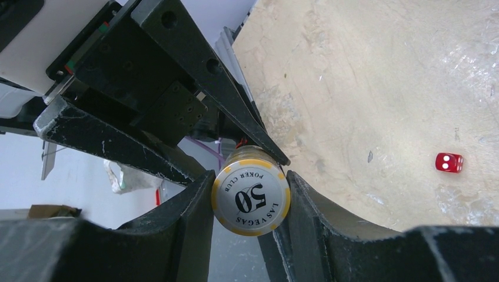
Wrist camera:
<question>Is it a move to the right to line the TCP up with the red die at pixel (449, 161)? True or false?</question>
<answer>True</answer>
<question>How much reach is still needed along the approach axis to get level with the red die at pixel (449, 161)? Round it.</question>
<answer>Something like 7 cm.</answer>
